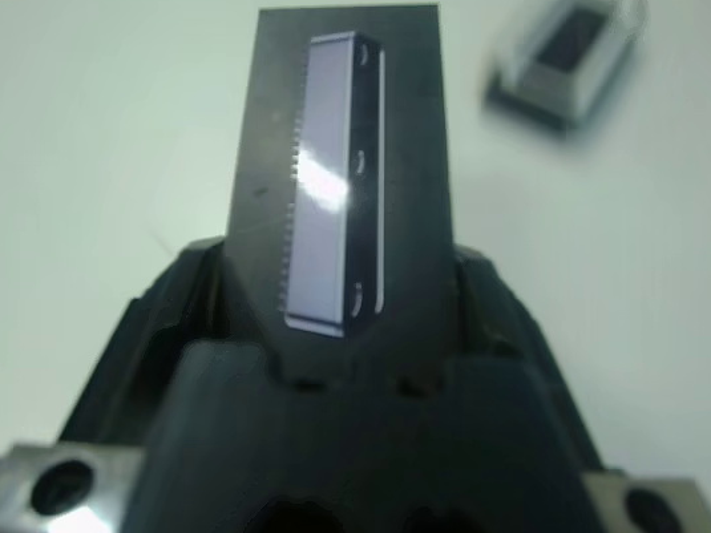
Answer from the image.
1. How far does the spot at pixel 581,53 lie from the point of view of this shot?
A. 14.2 cm
B. 5.1 cm
C. 8.5 cm
D. 23.7 cm
D
2. how far away is the lid at pixel 338,178 from the camera in this shot
A. 10.5 cm
B. 6.0 cm
A
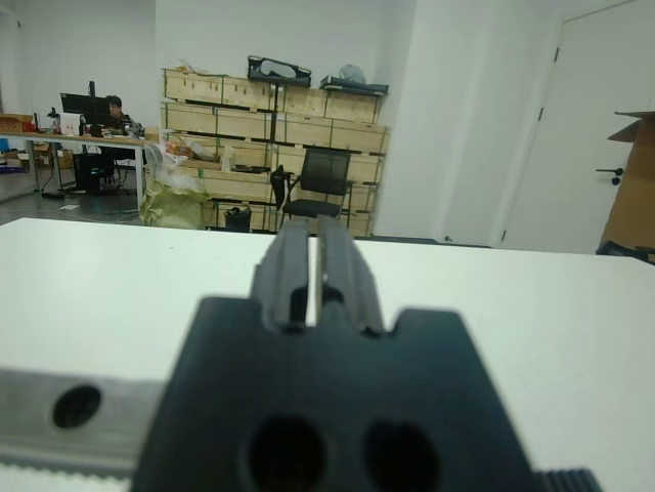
3. How far does the spot at pixel 601,63 lie from the point of view of this shot?
A. 204.8 cm
B. 402.0 cm
A
4. how far away is the spot at pixel 449,103 from the camera in this shot
A. 60.7 cm
B. 256.9 cm
C. 124.9 cm
D. 29.5 cm
B
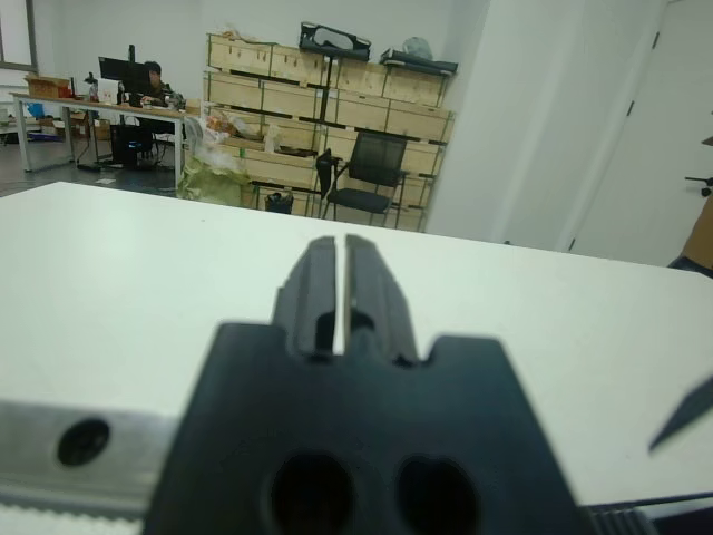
5. How far does the spot at pixel 636,458 lie from the point of view of this shot?
A. 23.0 cm
B. 34.9 cm
A
6. how far away is the spot at pixel 482,298 from the camera in this shot
A. 42.5 cm
B. 19.4 cm
A
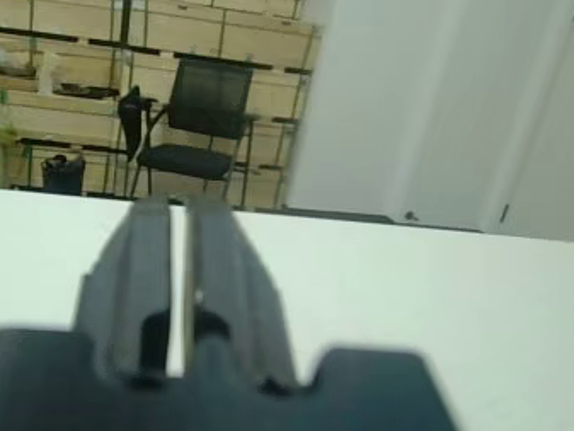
7. How far does the spot at pixel 416,280 lie from the point of view of this shot?
A. 26.7 cm
B. 54.0 cm
B
8. how far away is the spot at pixel 297,319 from the camera in this shot
A. 79.5 cm
B. 41.4 cm
B
